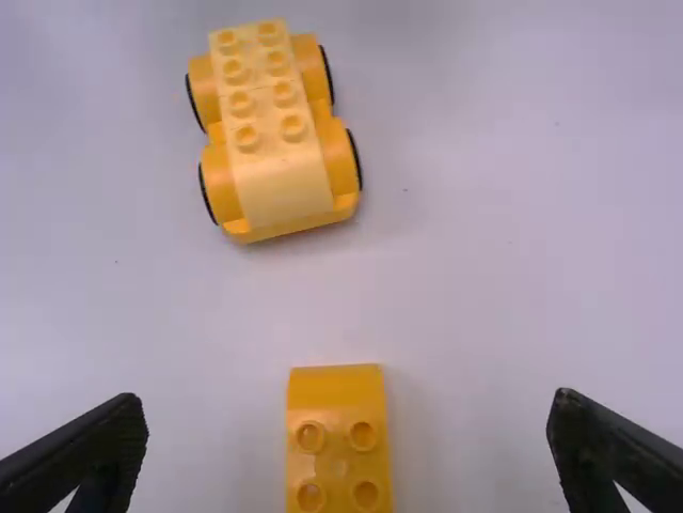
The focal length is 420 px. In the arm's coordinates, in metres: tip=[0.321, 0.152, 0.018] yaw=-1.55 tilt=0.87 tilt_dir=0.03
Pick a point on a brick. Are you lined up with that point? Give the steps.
Brick: pixel (338, 442)
Spot straight below the gripper: (347, 421)
Gap right in the image ≈ -0.003 m
Gap up in the image ≈ -0.006 m
Image right, in the arm's axes = (cos(yaw), sin(yaw)) = (cos(-1.55), sin(-1.55)) = (0.021, -1.000)
Image up, in the arm's axes = (-sin(yaw), cos(yaw)) = (1.000, 0.021)
Move = gap right · image right + gap up · image up = -0.003 · (0.021, -1.000) + (-0.006) · (1.000, 0.021) = (-0.006, 0.003) m
New position = tip + move = (0.321, 0.152) + (-0.006, 0.003) = (0.315, 0.155) m
Distance to move = √((-0.006)² + 0.003²) = 0.007 m
Lined up (within 0.02 m)? 0.007 < 0.02, so yes
